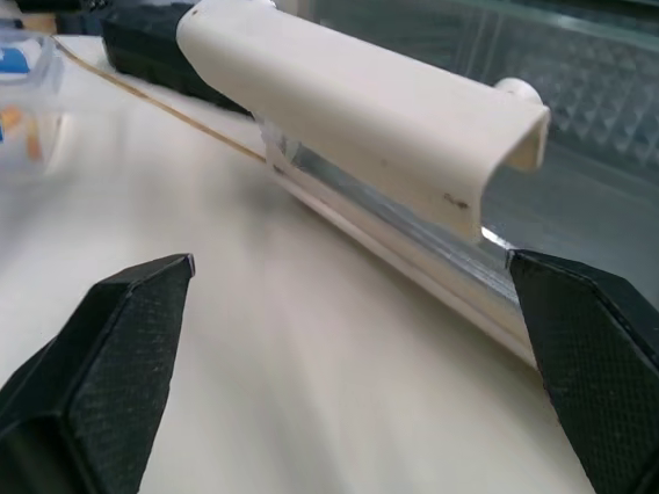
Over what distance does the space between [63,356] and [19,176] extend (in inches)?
12.54

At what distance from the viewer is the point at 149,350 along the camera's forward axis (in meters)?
0.077

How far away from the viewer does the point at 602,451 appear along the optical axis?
0.225 ft

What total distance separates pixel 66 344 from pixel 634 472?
0.081 m

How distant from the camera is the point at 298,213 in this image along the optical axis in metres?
0.310

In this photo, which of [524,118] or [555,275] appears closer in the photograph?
[555,275]

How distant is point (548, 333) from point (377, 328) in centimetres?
14.8

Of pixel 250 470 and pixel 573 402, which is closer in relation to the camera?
pixel 573 402

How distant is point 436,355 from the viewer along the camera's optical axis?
217mm

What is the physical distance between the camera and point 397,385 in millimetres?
203

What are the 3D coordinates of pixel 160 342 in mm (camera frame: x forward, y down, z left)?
(82, 17, 30)

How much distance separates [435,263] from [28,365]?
0.602 feet

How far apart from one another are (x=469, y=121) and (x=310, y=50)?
0.072m

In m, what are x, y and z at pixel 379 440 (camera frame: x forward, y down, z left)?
(0.181, 0.076, -0.020)

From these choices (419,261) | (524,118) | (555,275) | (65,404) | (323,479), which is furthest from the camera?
(419,261)

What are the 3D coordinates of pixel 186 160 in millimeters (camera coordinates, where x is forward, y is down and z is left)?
(366, -70, 115)

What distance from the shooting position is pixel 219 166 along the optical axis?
362 millimetres

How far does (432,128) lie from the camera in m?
0.128

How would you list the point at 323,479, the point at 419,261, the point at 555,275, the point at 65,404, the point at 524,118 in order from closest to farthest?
the point at 65,404
the point at 555,275
the point at 524,118
the point at 323,479
the point at 419,261

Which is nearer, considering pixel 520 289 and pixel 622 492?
pixel 622 492

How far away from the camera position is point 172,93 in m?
0.463

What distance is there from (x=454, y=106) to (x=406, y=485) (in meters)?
0.134

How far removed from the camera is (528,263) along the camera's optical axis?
0.094m
